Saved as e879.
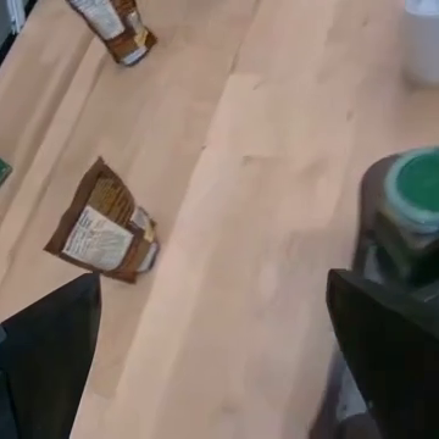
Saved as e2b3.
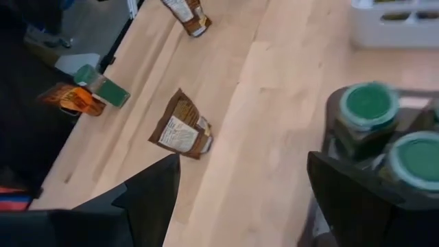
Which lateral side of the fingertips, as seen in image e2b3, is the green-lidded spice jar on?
Right
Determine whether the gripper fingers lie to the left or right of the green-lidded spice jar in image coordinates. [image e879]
Left
